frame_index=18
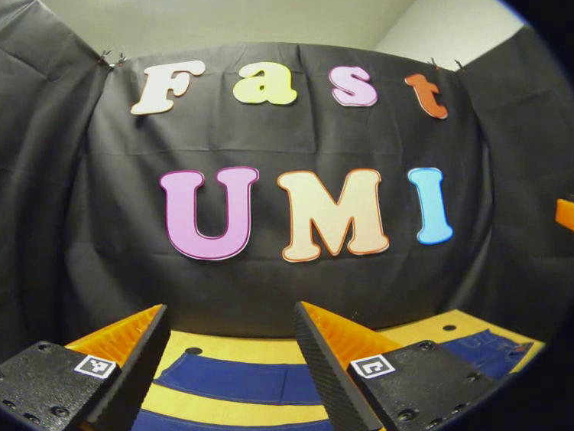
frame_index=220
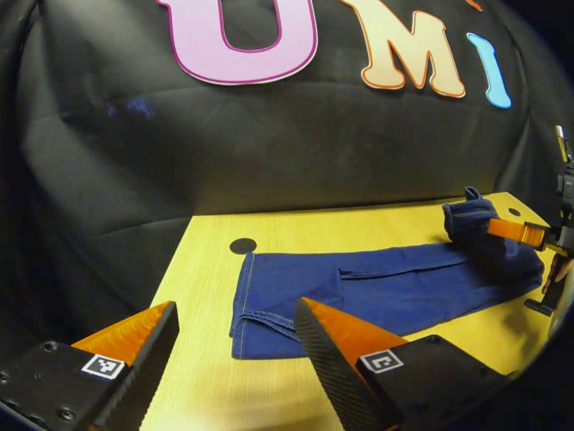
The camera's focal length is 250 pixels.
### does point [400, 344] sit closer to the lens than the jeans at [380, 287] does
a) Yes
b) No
a)

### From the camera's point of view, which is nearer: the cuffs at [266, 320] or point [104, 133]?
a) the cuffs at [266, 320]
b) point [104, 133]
a)

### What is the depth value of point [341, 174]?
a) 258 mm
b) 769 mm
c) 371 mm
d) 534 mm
d)

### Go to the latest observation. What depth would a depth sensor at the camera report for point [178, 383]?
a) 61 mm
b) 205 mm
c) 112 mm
b)

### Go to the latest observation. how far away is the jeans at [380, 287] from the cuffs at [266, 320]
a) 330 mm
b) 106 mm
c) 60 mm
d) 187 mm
d)

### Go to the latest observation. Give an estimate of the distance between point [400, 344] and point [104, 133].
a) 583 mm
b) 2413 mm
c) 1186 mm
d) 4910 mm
a)

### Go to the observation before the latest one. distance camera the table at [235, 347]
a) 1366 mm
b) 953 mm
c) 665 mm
c)

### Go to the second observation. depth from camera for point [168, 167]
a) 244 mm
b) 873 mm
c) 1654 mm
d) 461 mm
d)

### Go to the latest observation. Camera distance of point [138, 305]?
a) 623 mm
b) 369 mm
a)

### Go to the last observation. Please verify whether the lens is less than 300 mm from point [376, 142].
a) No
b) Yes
a)

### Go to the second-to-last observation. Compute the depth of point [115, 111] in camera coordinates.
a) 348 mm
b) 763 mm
b)

